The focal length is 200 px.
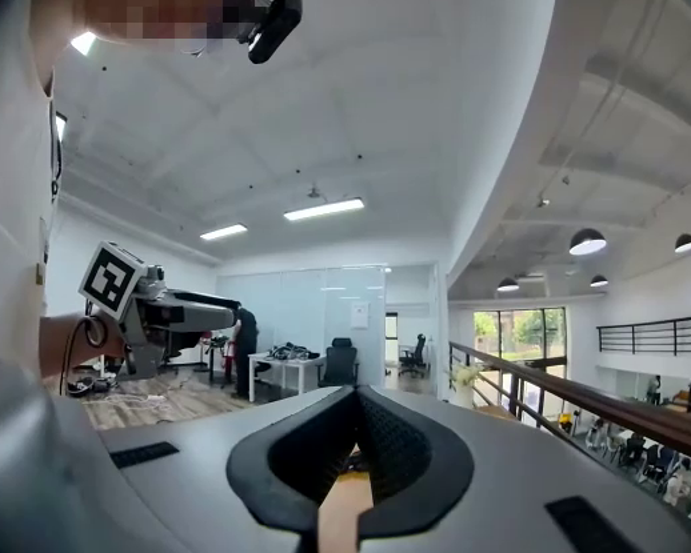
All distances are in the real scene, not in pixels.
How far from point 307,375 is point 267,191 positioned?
11.217ft

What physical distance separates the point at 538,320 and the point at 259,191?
8567mm

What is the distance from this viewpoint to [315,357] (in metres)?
3.010

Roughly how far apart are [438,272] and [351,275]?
1547mm

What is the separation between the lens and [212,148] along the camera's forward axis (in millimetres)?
2571

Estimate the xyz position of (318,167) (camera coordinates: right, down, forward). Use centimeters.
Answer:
(-45.9, -174.9, 303.2)

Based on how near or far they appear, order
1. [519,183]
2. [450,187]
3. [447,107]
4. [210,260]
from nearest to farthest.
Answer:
1. [519,183]
2. [447,107]
3. [450,187]
4. [210,260]

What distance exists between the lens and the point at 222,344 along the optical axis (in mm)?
3213

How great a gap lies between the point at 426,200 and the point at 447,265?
50.31 inches

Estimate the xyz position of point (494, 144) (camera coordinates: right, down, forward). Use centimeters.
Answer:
(92.6, -86.2, 96.2)

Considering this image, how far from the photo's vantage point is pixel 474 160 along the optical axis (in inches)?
55.08

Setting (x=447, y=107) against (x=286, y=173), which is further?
(x=286, y=173)

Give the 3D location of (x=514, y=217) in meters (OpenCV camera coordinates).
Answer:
(3.371, -1.230, 3.210)

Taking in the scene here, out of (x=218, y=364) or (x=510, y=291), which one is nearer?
(x=218, y=364)

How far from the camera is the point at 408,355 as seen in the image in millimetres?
5054

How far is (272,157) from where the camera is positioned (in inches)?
112.14

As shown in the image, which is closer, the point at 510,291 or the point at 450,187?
the point at 450,187

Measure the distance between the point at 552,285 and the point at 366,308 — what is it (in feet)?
17.024

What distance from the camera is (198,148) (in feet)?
8.290

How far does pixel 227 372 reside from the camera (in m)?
3.638

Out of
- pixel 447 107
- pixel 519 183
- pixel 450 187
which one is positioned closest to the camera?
pixel 519 183

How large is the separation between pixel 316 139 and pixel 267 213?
2066 millimetres

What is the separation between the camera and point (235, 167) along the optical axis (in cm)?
300.8
